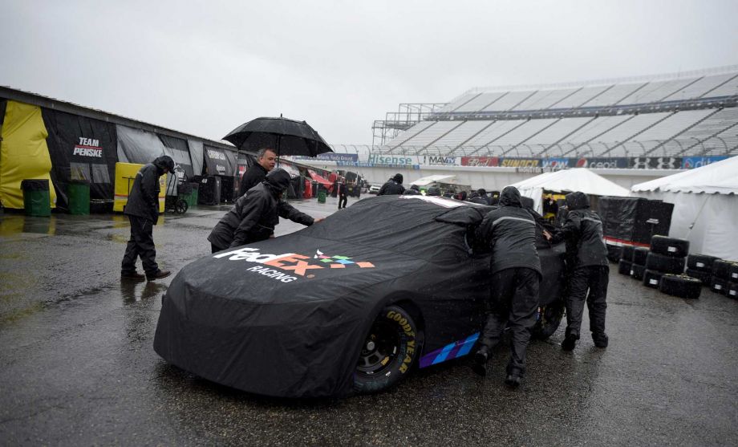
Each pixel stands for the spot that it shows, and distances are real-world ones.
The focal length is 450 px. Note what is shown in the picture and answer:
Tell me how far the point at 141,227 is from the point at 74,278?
982 mm

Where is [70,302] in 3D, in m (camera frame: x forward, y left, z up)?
(4.62, 3.06, -0.81)

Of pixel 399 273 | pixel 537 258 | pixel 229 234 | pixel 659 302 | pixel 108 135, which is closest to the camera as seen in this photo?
pixel 399 273

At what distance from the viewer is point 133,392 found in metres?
2.84

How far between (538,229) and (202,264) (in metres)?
3.34

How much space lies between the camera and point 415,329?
316cm

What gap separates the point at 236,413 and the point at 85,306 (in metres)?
2.81

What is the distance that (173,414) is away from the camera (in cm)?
262

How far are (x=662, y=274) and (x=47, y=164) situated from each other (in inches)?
555

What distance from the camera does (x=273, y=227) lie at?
4719mm

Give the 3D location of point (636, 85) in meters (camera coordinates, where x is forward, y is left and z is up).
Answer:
(50.34, -29.89, 15.42)

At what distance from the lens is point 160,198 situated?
14.0 meters

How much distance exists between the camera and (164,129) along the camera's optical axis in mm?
16594

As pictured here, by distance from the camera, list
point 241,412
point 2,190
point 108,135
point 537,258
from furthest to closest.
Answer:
1. point 108,135
2. point 2,190
3. point 537,258
4. point 241,412

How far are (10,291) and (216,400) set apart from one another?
343cm

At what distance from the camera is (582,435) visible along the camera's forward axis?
286 centimetres

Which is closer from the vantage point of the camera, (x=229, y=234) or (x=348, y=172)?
(x=229, y=234)

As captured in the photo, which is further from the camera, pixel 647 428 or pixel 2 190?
pixel 2 190

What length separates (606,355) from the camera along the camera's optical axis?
450 cm

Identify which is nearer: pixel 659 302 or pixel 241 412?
pixel 241 412

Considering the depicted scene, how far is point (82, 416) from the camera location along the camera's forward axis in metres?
2.52

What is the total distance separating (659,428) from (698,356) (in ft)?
7.28

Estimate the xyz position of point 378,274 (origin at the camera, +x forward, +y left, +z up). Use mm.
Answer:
(3117, -64, -350)
